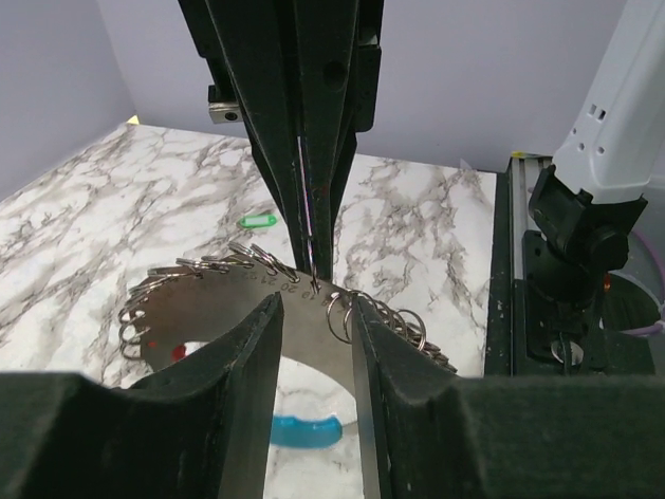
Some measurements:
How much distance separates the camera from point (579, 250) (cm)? About 37.5 cm.
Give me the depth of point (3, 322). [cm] About 44.7 cm.
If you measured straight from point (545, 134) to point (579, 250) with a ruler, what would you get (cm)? About 35.2 cm.
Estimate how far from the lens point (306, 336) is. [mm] About 176 mm.
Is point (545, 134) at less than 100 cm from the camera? Yes.
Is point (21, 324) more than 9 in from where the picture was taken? Yes.
